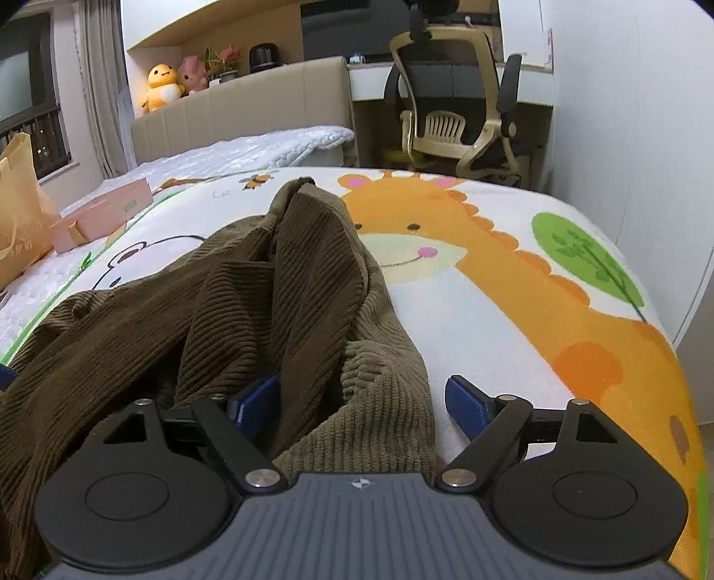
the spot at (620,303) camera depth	20.8 cm
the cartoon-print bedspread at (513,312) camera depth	20.6 cm
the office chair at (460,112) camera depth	113.3 cm
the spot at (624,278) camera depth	25.7 cm
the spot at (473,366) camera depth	17.8 cm
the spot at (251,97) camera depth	134.4 cm
